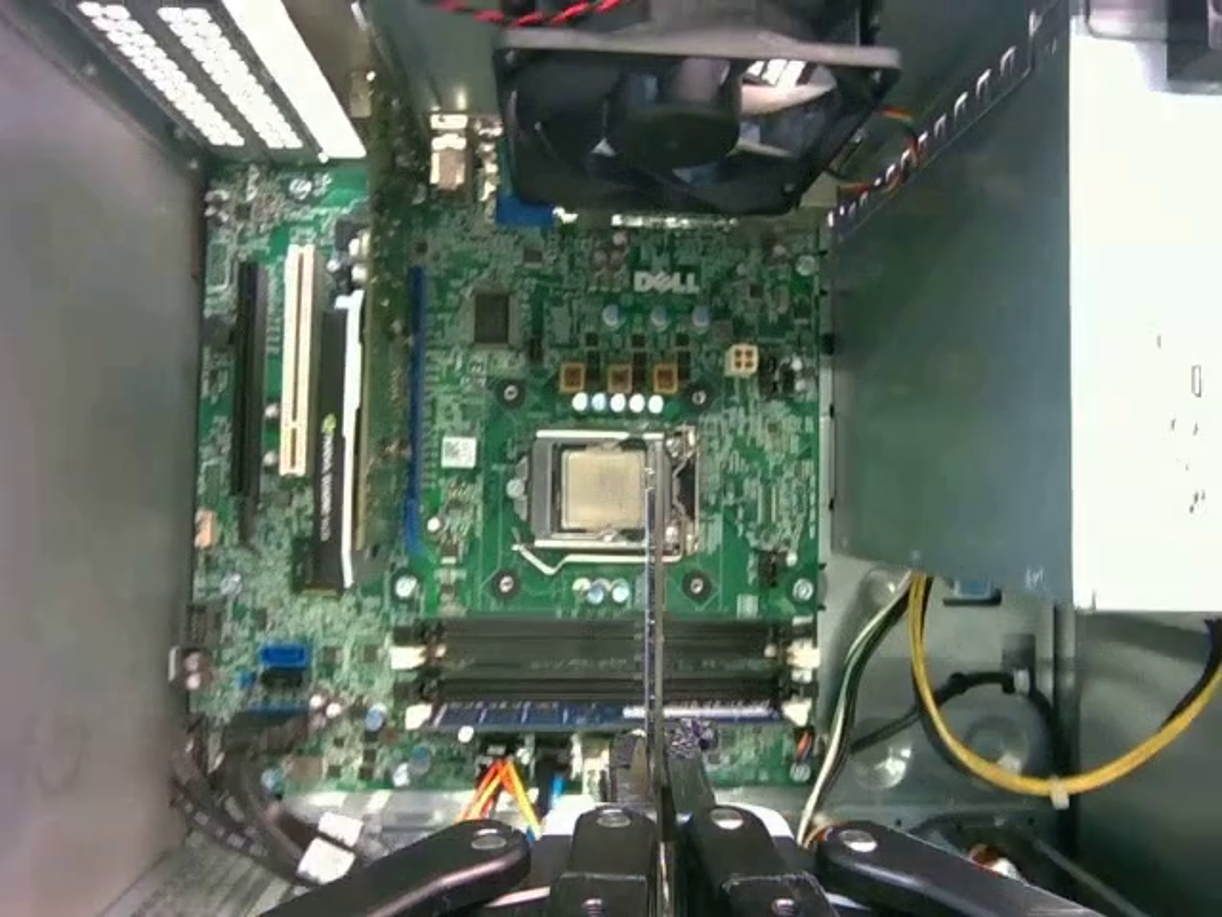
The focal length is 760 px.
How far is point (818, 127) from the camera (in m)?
0.21
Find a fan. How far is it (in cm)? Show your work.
Position in the image: (673, 113)
Edges: (503, 107), (875, 107)
Apparent size = 875 − 503 = 372 px
Physical size ≈ 9.4 cm
Depth = focal length × physical size ÷ apparent size = 760 × 9.4 ÷ 372 = 19.2 cm
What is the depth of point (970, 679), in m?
0.32
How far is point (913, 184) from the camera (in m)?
0.25
